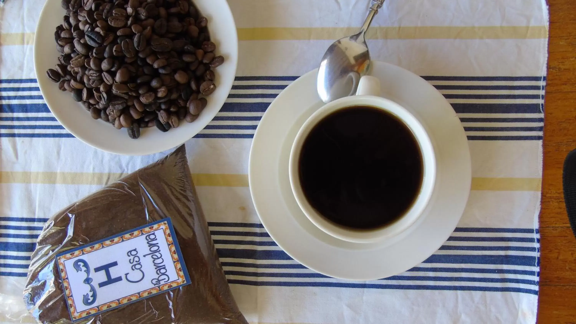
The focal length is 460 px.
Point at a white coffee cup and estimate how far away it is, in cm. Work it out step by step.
Location: (419, 133)
Edges: (363, 241), (370, 76)
Span in pixels = √((370 − 363)² + (241 − 76)²) = 165 px
Actual span ≈ 10.4 cm
Depth = focal length × actual span ÷ span in pixels = 460 × 10.4 ÷ 165 = 29.0 cm
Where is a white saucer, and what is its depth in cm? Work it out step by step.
Location: (335, 248)
Edges: (252, 195), (470, 167)
Span in pixels = √((470 − 252)² + (195 − 167)²) = 220 px
Actual span ≈ 15.3 cm
Depth = focal length × actual span ÷ span in pixels = 460 × 15.3 ÷ 220 = 32.0 cm
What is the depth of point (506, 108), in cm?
35.3
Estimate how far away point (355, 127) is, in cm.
30.5
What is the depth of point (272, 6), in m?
0.365
